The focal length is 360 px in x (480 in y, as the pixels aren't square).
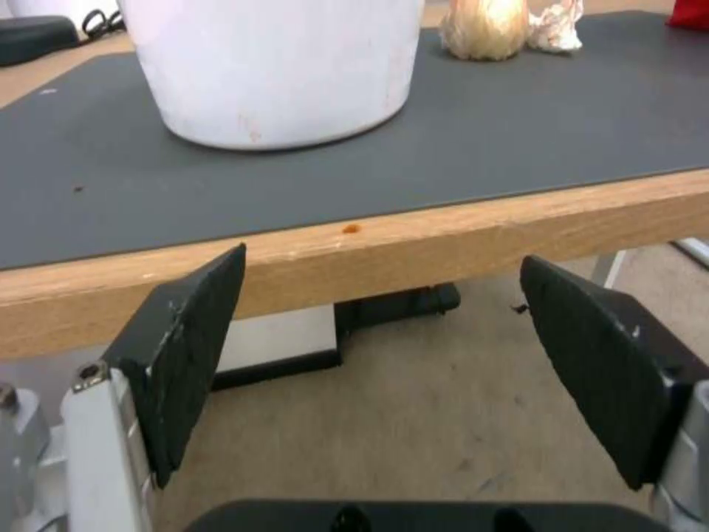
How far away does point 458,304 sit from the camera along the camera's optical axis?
1262 millimetres

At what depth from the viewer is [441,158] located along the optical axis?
0.206 m

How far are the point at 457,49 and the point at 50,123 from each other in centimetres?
35.4

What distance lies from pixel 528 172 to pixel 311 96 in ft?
0.402

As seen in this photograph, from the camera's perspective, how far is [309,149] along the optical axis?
0.725 feet

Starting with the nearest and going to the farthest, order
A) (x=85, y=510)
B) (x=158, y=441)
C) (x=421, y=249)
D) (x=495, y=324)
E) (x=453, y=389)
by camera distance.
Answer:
(x=85, y=510)
(x=158, y=441)
(x=421, y=249)
(x=453, y=389)
(x=495, y=324)

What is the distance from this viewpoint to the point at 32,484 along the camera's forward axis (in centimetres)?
7.2

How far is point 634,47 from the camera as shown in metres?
0.369

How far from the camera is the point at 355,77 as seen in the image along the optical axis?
20.6 centimetres

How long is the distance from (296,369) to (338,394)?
0.154m

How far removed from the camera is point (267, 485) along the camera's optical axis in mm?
859

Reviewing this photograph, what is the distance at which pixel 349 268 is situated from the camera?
162 millimetres

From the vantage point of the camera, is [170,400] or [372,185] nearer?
[170,400]

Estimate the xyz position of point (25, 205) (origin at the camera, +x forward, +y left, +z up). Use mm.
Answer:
(186, 172, 24)

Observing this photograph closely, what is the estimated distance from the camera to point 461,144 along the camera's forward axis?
0.714ft

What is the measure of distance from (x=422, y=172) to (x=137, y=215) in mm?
148

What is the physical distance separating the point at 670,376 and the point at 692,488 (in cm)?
1.6

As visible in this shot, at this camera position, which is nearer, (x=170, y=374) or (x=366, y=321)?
(x=170, y=374)

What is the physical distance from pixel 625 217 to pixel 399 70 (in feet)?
0.463

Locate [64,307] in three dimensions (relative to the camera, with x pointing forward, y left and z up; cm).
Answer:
(15.1, 12.3, -1.3)

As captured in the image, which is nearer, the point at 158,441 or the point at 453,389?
the point at 158,441

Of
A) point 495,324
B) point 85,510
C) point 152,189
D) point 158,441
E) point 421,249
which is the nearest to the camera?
point 85,510

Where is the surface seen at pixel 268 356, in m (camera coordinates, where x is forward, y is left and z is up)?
(1.099, 0.262, -0.203)
